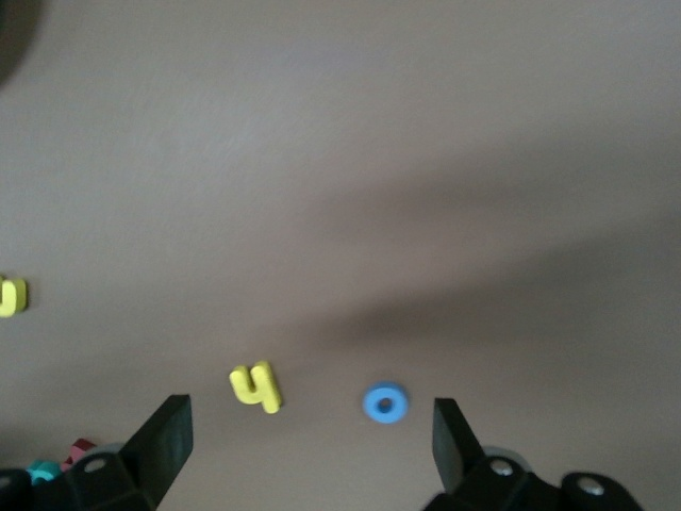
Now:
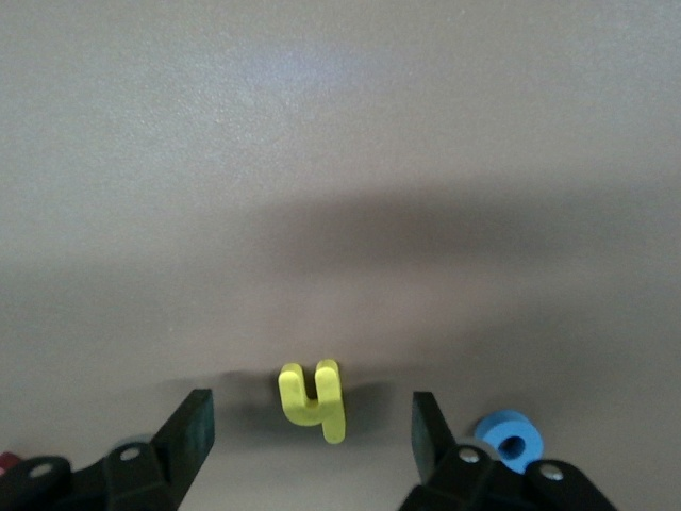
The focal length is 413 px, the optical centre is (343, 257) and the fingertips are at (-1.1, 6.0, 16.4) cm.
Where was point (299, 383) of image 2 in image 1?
[243, 378]
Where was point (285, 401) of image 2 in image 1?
[236, 390]
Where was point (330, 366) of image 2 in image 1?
[261, 365]
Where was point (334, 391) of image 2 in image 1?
[266, 380]
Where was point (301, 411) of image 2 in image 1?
[247, 395]
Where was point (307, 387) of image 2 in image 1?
[249, 379]
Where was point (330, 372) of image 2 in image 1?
[261, 369]
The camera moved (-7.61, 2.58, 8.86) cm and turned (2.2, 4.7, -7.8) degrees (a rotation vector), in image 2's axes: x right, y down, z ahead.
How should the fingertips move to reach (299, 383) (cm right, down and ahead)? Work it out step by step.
Same point in image 1: (243, 378)
Lens distortion: small
Without the rotation = (243, 378) rotated by (-2.2, -4.7, 7.8) degrees = (188, 381)
Disparity in x = 188 − 299 = -111 px
Pixels from centre = 188 − 343 = -155 px
Depth = (focal length × move right − pixels from centre × move ahead) ÷ disparity = (413 × (-7.61) − (-155) × 8.86) ÷ (-111) = (-3142.93 − (-1373.3)) ÷ (-111) = -1769.63 ÷ (-111) = 15.9 cm
Right of the camera = (x − centre x) × depth ÷ focal length = (299 − 343) × 15.9 ÷ 413 = -1.7 cm
Down from the camera = (y − centre y) × depth ÷ focal length = (383 − 257) × 15.9 ÷ 413 = 4.9 cm
Offset = (right, down, depth) − fingertips = (-1.7, 4.9, 15.9) − (-1.1, 6.0, 16.4) = (-0.6, -1.1, -0.5) cm
Would closing now pinch that exact spot? maybe
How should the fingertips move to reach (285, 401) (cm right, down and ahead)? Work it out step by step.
Same point in image 1: (236, 390)
Lens distortion: small
Without the rotation = (236, 390) rotated by (-2.2, -4.7, 7.8) degrees = (178, 393)
Disparity in x = 178 − 285 = -107 px
Pixels from centre = 178 − 343 = -165 px
Depth = (focal length × move right − pixels from centre × move ahead) ÷ disparity = (413 × (-7.61) − (-165) × 8.86) ÷ (-107) = (-3142.93 − (-1461.9)) ÷ (-107) = -1681.03 ÷ (-107) = 15.7 cm
Right of the camera = (x − centre x) × depth ÷ focal length = (285 − 343) × 15.7 ÷ 413 = -2.2 cm
Down from the camera = (y − centre y) × depth ÷ focal length = (401 − 257) × 15.7 ÷ 413 = 5.5 cm
Offset = (right, down, depth) − fingertips = (-2.2, 5.5, 15.7) − (-1.1, 6.0, 16.4) = (-1.1, -0.5, -0.7) cm
Would closing now pinch that exact spot? yes
